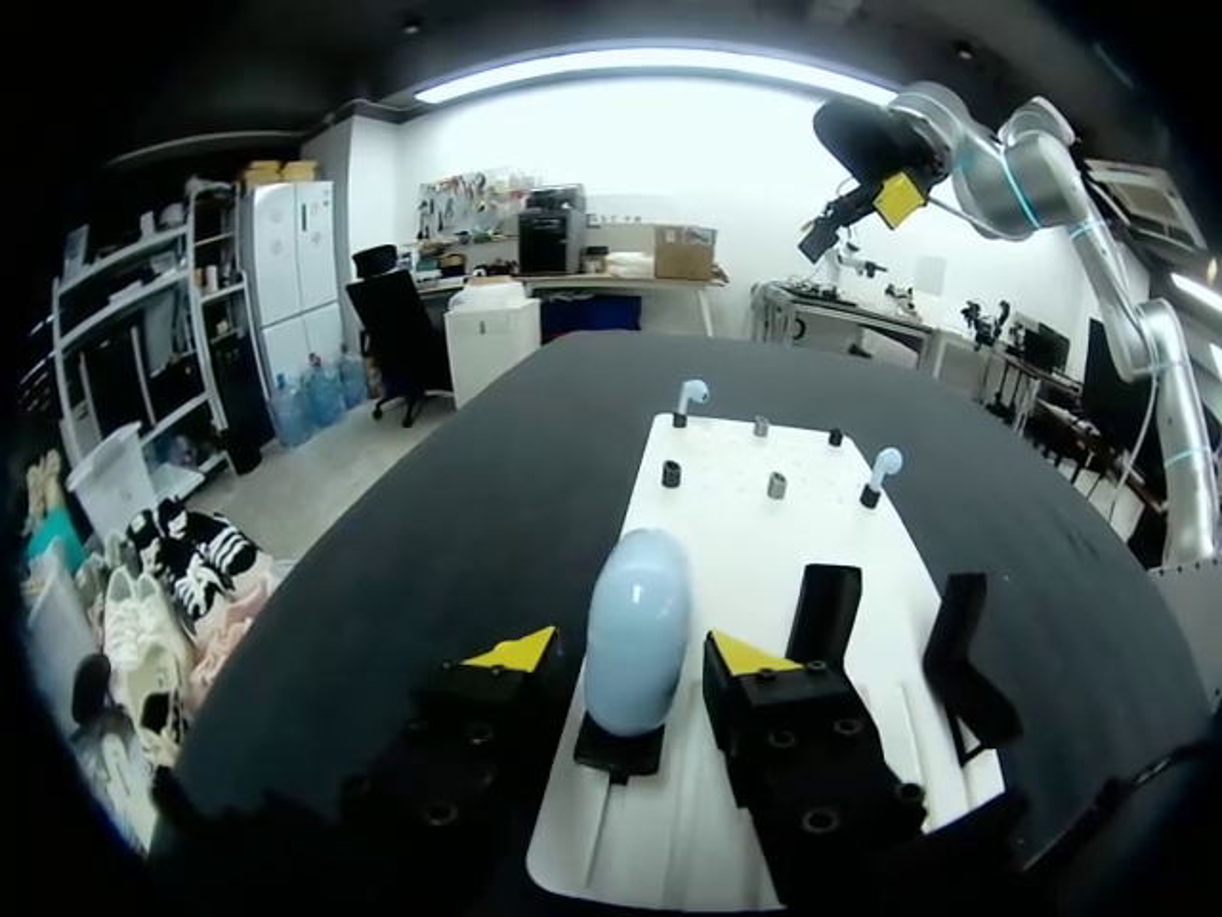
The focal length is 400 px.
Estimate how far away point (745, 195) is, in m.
2.273
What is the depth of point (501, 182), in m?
2.397
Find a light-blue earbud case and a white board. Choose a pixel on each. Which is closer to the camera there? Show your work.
Light-blue earbud case: pixel (634, 633), depth ≈ 8.1 cm
White board: pixel (764, 537), depth ≈ 18.9 cm
Compare the depths: 8.1 < 18.9
Answer: light-blue earbud case
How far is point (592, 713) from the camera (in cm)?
8.5
